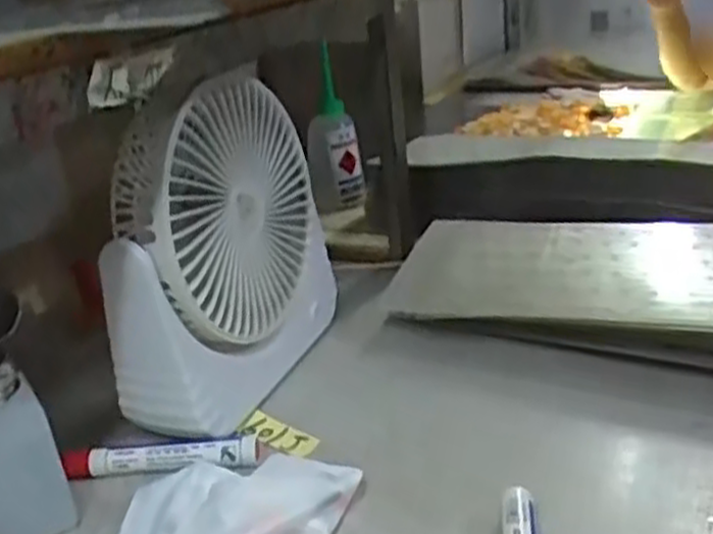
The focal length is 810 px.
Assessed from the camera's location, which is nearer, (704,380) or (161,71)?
(161,71)

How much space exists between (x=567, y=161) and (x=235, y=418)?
37.7cm

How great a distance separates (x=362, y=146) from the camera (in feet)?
2.82

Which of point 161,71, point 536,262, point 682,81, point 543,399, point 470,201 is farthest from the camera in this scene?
point 682,81

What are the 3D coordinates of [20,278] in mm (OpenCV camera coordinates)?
(-291, 10, 699)

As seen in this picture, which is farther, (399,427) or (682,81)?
(682,81)

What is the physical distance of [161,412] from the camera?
1.564ft

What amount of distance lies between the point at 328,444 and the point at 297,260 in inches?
5.34

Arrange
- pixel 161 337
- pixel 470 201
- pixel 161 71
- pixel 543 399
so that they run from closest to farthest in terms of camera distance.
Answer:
pixel 161 71 → pixel 161 337 → pixel 543 399 → pixel 470 201

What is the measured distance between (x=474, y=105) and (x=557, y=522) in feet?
3.78

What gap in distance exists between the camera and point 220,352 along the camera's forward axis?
48.5 centimetres

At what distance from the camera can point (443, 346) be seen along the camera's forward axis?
1.872ft

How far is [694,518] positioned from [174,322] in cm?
28.4

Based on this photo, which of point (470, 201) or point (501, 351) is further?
point (470, 201)

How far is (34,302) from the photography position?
70.1 centimetres

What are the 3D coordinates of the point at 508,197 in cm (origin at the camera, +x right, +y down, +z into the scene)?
(13.9, -6.4, 74.6)

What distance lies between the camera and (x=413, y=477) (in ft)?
1.46

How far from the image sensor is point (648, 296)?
50.9 cm

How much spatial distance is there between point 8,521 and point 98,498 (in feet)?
0.17

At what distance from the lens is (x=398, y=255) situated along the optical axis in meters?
0.70

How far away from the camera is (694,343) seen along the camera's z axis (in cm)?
48.0

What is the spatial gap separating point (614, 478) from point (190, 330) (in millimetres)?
247

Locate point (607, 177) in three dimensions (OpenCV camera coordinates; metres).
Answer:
(0.211, -0.075, 0.688)
